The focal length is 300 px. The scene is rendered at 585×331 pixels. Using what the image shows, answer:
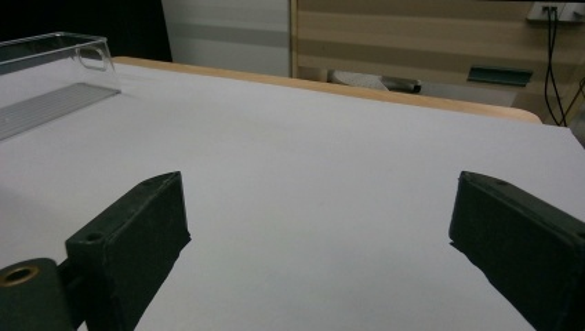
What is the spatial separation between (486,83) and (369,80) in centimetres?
76.8

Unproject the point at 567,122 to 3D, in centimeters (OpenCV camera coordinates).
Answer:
(112.5, -17.6, 121.5)

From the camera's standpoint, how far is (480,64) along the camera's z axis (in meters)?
1.229

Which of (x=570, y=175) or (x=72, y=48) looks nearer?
(x=570, y=175)

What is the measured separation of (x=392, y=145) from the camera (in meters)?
0.304

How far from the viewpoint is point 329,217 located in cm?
22.3

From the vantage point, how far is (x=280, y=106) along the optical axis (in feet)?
1.259

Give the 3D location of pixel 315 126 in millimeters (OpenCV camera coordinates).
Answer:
(26, -44, 339)

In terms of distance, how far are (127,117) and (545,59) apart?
4.731 feet

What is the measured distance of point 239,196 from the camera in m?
0.243

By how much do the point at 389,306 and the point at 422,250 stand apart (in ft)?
0.163

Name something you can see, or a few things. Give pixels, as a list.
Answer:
- clear plastic tray (53, 76)

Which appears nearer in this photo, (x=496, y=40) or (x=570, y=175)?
(x=570, y=175)

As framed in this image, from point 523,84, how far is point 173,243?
1.530 meters

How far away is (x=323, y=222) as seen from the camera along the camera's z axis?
0.716 ft

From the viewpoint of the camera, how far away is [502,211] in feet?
0.250

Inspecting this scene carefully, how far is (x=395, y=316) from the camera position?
6.30 inches

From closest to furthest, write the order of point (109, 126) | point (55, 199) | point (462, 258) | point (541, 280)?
1. point (541, 280)
2. point (462, 258)
3. point (55, 199)
4. point (109, 126)
